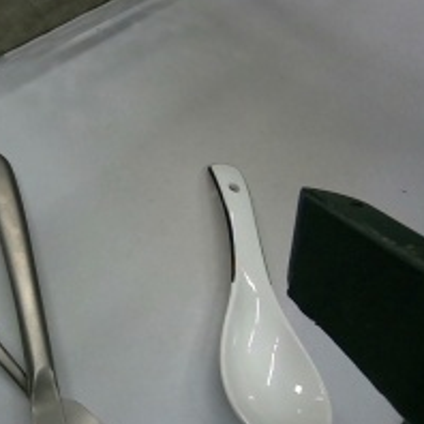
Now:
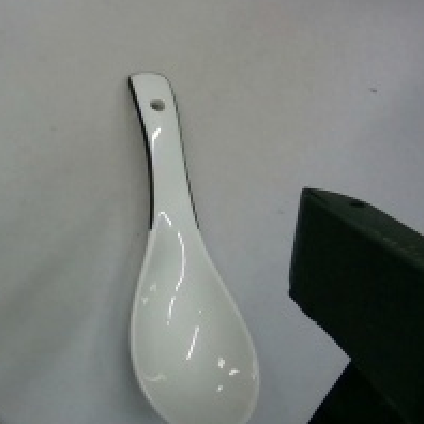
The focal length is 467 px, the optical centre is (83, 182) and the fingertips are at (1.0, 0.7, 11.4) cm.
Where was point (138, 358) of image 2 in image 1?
[228, 381]
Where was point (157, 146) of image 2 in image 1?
[235, 218]
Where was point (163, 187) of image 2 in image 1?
[242, 249]
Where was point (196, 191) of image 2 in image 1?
[268, 256]
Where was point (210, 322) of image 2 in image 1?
[284, 357]
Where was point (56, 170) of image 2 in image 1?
[154, 231]
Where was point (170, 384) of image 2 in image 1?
[257, 404]
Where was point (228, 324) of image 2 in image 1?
[298, 359]
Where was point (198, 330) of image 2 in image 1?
[274, 363]
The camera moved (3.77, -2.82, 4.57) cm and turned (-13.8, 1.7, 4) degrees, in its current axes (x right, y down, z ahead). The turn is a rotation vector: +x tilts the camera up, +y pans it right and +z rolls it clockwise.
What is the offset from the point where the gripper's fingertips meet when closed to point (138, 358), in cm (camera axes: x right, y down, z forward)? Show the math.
Match in image 1: (228, 381)
Lens distortion: small
Without the rotation = (228, 381) rotated by (13.8, -1.7, -4) degrees = (213, 248)
Disparity in y = 248 - 358 = -110 px
Pixels from centre = 248 - 182 = 66 px
Depth = (focal length * move down - pixels from centre * move ahead) / disparity = (467 * (-2.82) - 66 * 4.57) / (-110) = (-1316.94 - 301.62) / (-110) = -1618.56 / (-110) = 14.7 cm
Right of the camera = (x - centre x) * depth / focal length = (138 - 83) * 14.7 / 467 = 1.7 cm
Down from the camera = (y - centre y) * depth / focal length = (358 - 182) * 14.7 / 467 = 5.5 cm
Offset = (right, down, depth) - fingertips = (1.7, 5.5, 14.7) - (1.0, 0.7, 11.4) = (0.7, 4.8, 3.3) cm
If I closed now, would that point be between the fingertips? no
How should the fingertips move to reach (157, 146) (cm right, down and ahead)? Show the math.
Match in image 1: (235, 218)
Lens distortion: small
Without the rotation = (235, 218) rotated by (13.8, -1.7, -4) degrees = (220, 95)
Disparity in x = 220 - 157 = 63 px
Pixels from centre = 220 - 83 = 137 px
Depth = (focal length * move right - pixels from centre * move ahead) / disparity = (467 * 3.77 - 137 * 4.57) / 63 = (1760.59 - 626.09) / 63 = 1134.5 / 63 = 18.0 cm
Right of the camera = (x - centre x) * depth / focal length = (157 - 83) * 18.0 / 467 = 2.9 cm
Down from the camera = (y - centre y) * depth / focal length = (146 - 182) * 18.0 / 467 = -1.4 cm
Offset = (right, down, depth) - fingertips = (2.9, -1.4, 18.0) - (1.0, 0.7, 11.4) = (1.9, -2.1, 6.6) cm
If I closed now, would that point be between the fingertips? no
